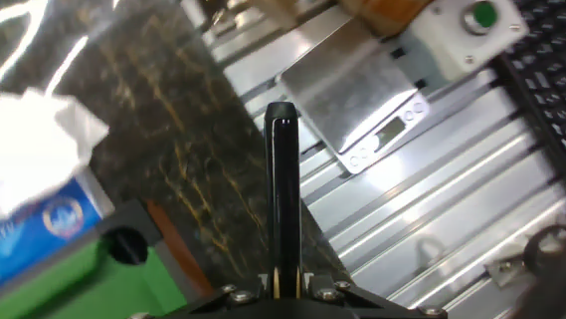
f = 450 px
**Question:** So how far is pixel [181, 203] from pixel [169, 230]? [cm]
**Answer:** Approx. 3.3 centimeters.

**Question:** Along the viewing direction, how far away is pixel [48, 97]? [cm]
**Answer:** Approx. 41.8 centimeters.

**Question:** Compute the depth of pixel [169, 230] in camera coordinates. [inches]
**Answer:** Approx. 15.9 inches.

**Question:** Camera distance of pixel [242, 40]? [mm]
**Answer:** Approx. 444 millimeters.

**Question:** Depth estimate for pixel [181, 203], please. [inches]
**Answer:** Approx. 16.9 inches.

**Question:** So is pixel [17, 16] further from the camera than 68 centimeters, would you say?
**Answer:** No.

